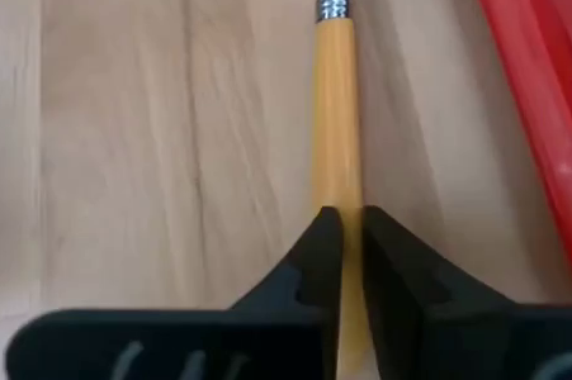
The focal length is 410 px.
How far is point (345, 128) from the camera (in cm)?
9.7
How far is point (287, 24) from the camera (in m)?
0.109
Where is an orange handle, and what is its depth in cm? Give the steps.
Pixel: (336, 145)
Edges: (313, 199), (361, 197)
Size in pixels = √((361 - 313)² + (199 - 197)²) = 48 px
Actual size ≈ 1.1 cm
Depth = focal length × actual size / size in pixels = 410 × 1.1 / 48 = 9.4 cm
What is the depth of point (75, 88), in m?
0.124
